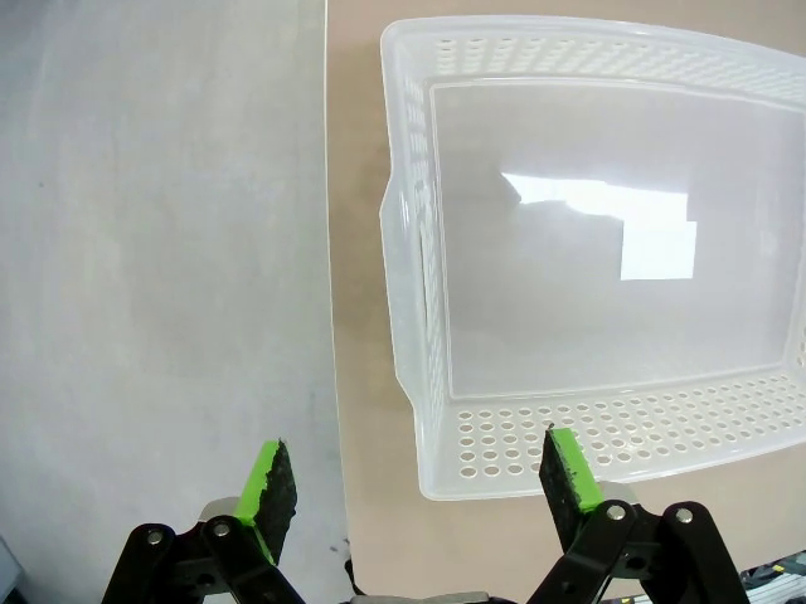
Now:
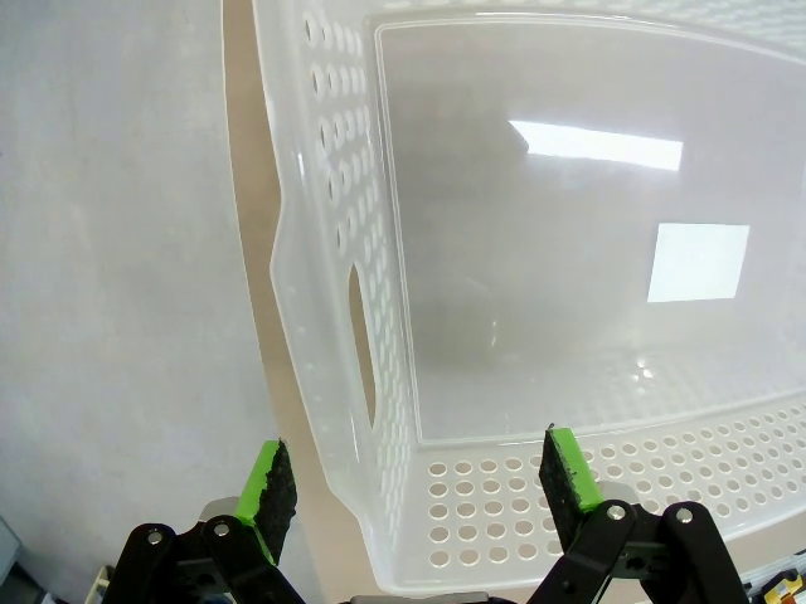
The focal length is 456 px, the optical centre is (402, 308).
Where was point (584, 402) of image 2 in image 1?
[579, 363]
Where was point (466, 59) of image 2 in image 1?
[488, 109]
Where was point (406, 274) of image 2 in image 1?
[445, 256]
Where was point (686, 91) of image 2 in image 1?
[638, 126]
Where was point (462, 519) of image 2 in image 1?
[486, 446]
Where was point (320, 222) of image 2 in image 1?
[411, 185]
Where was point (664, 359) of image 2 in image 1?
[639, 328]
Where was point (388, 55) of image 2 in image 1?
[438, 105]
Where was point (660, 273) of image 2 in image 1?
[628, 258]
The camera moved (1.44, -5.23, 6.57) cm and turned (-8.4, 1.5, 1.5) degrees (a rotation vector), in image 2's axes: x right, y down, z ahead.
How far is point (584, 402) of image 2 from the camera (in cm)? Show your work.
In image 1: (579, 363)
Lens distortion: too large to triangulate
Estimated depth ≈ 20.0 cm
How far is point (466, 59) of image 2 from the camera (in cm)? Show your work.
In image 1: (488, 109)
Lens distortion: too large to triangulate
Estimated depth ≈ 13.6 cm
